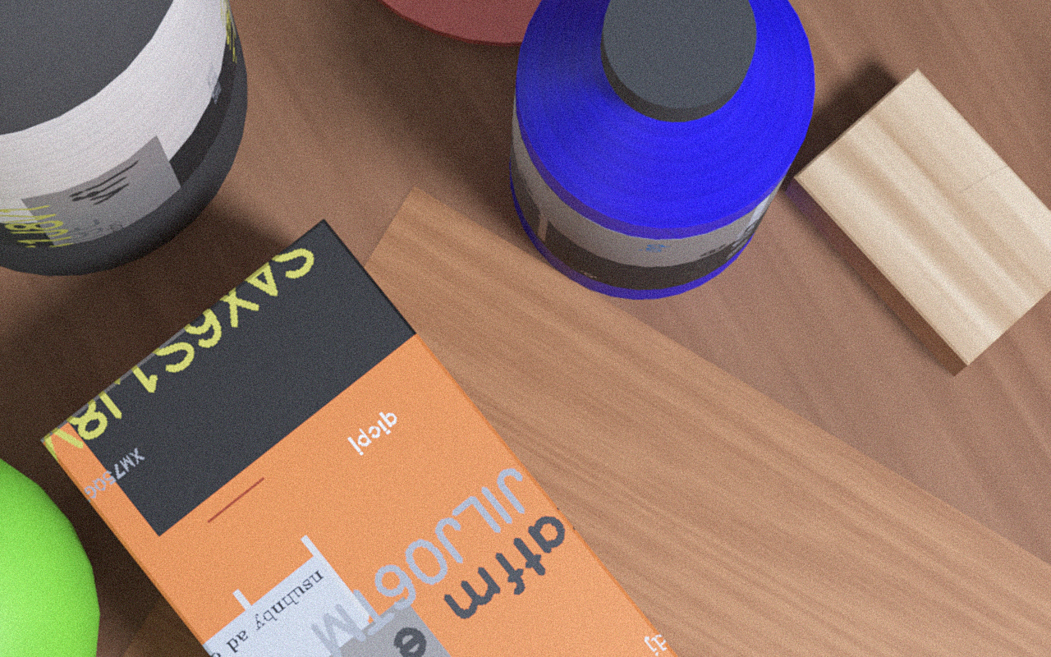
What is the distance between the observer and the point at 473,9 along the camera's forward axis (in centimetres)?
74.2

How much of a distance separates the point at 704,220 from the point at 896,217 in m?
0.09

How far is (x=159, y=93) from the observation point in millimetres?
619

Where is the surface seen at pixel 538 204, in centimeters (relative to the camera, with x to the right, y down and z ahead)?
(0.3, -2.7, 68.7)

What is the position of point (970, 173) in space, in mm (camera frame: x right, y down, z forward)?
(103, -36, 722)

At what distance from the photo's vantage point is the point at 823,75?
29.37 inches

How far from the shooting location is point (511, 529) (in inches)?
26.13

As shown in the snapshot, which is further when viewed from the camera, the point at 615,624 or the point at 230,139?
the point at 230,139

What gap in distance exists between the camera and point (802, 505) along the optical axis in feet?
2.40

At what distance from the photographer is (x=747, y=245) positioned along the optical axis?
0.74 metres

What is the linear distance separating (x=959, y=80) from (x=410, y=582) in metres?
0.19

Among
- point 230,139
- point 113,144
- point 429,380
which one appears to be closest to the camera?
point 113,144

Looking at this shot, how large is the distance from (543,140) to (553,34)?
2.2cm

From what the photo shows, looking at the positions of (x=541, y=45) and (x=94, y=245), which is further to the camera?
(x=94, y=245)

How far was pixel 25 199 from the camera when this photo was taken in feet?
2.10

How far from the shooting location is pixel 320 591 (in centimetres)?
66.1

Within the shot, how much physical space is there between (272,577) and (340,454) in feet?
0.10
